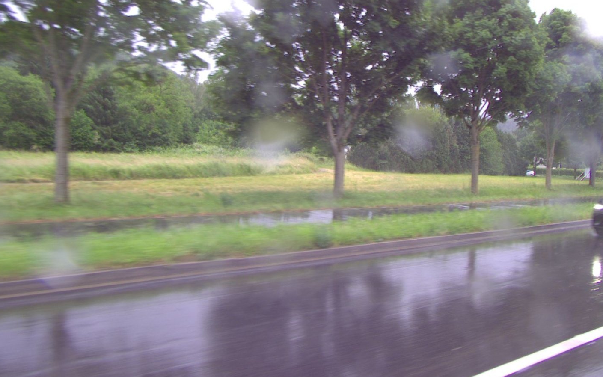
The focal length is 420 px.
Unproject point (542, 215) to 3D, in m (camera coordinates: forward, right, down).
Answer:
(12.43, 7.34, 0.81)

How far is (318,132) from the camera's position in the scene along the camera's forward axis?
16.5 metres

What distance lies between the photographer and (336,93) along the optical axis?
16356 millimetres

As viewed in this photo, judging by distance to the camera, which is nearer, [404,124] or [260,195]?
[260,195]

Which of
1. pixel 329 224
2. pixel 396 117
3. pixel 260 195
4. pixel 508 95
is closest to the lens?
pixel 329 224

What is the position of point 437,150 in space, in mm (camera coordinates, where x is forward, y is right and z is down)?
(70501, 23275, -6185)

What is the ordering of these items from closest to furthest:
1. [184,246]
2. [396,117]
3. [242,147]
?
1. [184,246]
2. [396,117]
3. [242,147]

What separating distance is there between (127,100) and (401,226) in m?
57.9

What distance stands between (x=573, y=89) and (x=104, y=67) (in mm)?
25927

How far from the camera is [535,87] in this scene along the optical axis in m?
19.8

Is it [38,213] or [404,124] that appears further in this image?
[404,124]

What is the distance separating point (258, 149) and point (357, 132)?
4031 centimetres

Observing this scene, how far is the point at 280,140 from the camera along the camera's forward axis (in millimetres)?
69948

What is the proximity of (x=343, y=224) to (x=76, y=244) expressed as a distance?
4779 mm

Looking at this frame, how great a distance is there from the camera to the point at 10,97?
50096 millimetres

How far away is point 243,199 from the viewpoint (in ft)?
48.0

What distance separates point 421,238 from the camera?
9125mm

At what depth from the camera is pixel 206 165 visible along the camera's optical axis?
29155 mm

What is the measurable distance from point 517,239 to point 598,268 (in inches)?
80.6

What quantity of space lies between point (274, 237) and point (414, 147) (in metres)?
60.2

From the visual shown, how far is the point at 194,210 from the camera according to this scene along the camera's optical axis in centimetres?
1116

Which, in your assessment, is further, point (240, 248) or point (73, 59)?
point (73, 59)

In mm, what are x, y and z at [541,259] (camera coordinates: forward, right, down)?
(27953, 16390, 4671)
